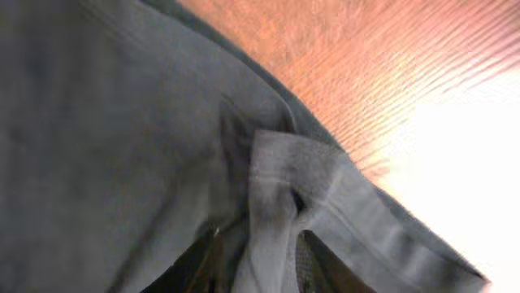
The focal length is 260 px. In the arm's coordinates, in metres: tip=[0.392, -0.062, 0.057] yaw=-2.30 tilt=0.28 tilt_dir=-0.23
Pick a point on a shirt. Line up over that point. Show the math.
Shirt: at (122, 122)
Where the gripper would land: (272, 184)
Gap right in the image ≈ -0.099 m
Gap up in the image ≈ 0.035 m
Image right, in the arm's axes = (cos(yaw), sin(yaw)) = (cos(-2.30), sin(-2.30)) = (-0.666, -0.746)
Image up, in the arm's axes = (-sin(yaw), cos(yaw)) = (0.746, -0.666)
Move = gap right * image right + gap up * image up = -0.099 * (-0.666, -0.746) + 0.035 * (0.746, -0.666) = (0.092, 0.051) m
Goal = tip + move = (0.392, -0.062) + (0.092, 0.051) = (0.484, -0.011) m
Length of the move = sqrt(0.092^2 + 0.051^2) = 0.105 m
Lined up already (within 0.02 m)? 0.105 >= 0.02, so no
